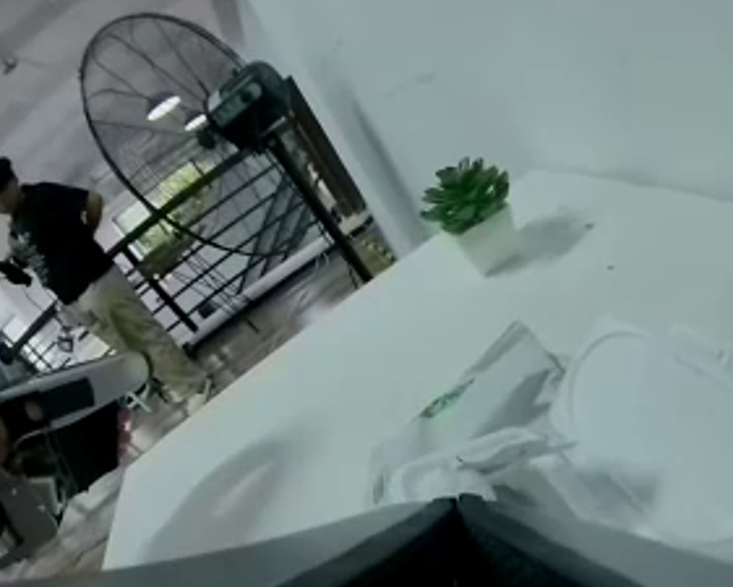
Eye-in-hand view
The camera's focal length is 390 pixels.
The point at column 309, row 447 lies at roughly 272 millimeters from the camera.
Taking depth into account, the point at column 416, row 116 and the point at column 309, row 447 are 602 millimeters apart.
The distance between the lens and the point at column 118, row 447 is 275 millimeters.
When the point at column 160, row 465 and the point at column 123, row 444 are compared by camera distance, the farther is the point at column 160, row 465.
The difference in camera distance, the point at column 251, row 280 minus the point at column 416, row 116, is 2639 millimeters.
